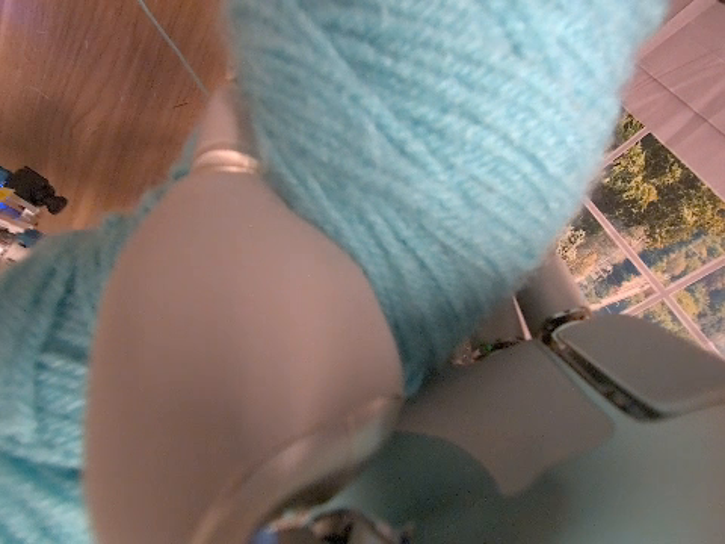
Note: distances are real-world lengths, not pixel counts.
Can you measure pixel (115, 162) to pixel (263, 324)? Somewhere around 24.0 in.
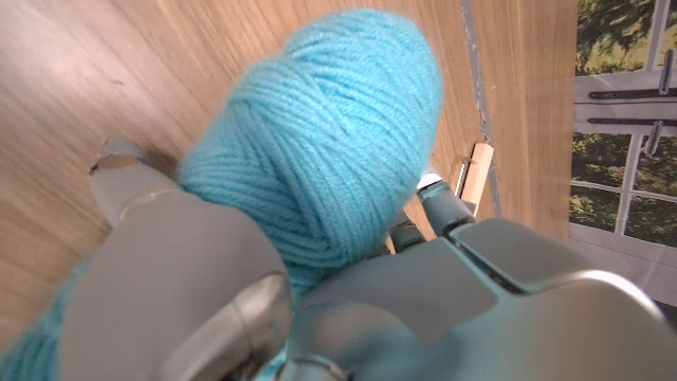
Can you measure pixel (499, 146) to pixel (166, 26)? Somewhere around 15.0 in.
